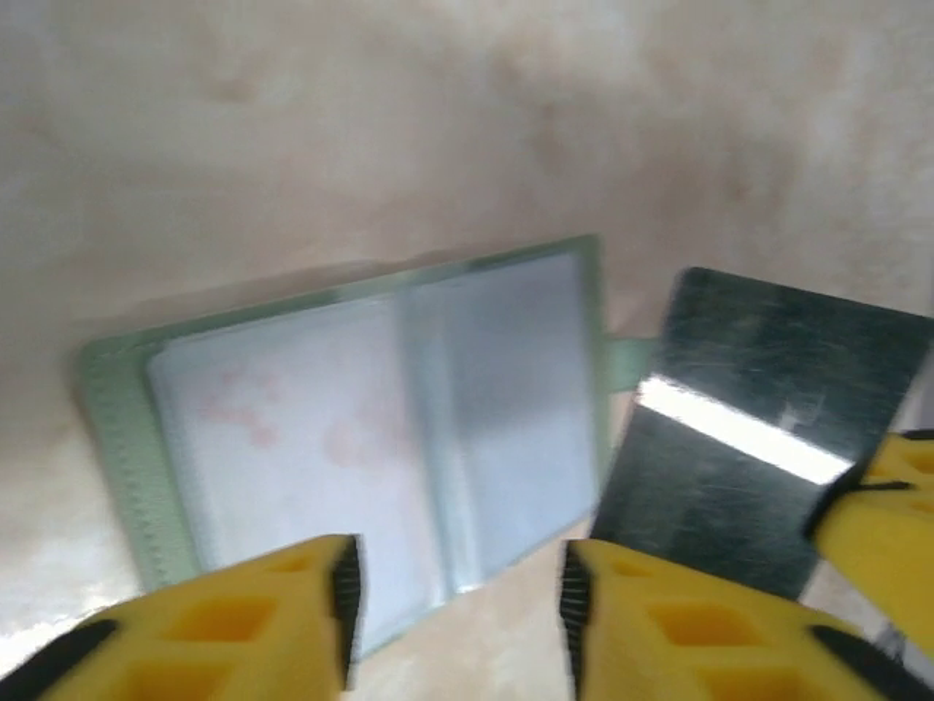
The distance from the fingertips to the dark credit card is 6.9 cm.
